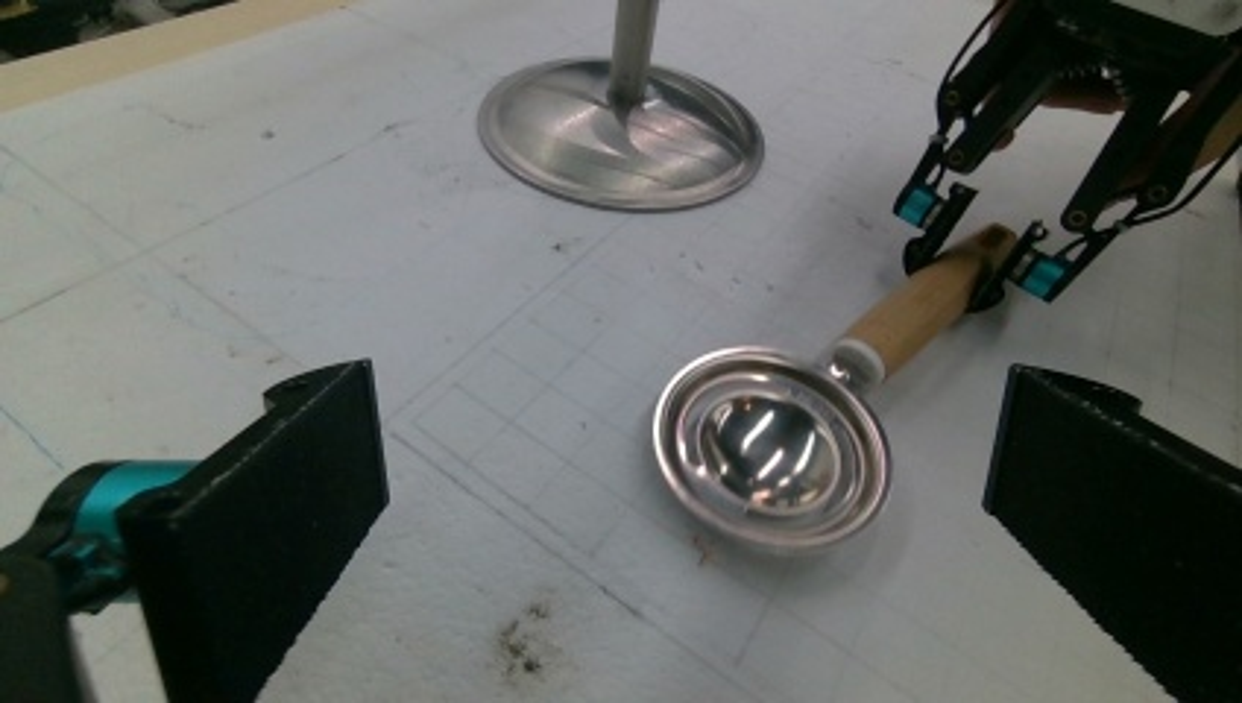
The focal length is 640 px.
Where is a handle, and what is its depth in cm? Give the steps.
Position in the image: (921, 309)
Edge pixels: (908, 280), (948, 327)
Apparent span = √((948 − 908)² + (327 − 280)²) = 62 px
True span ≈ 2.3 cm
Distance = focal length × true span / apparent span = 640 × 2.3 / 62 = 23.7 cm
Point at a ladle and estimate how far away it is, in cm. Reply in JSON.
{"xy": [765, 426], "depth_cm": 20.7}
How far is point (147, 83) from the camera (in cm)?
31.1
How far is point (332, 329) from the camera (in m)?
0.222
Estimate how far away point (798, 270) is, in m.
0.273
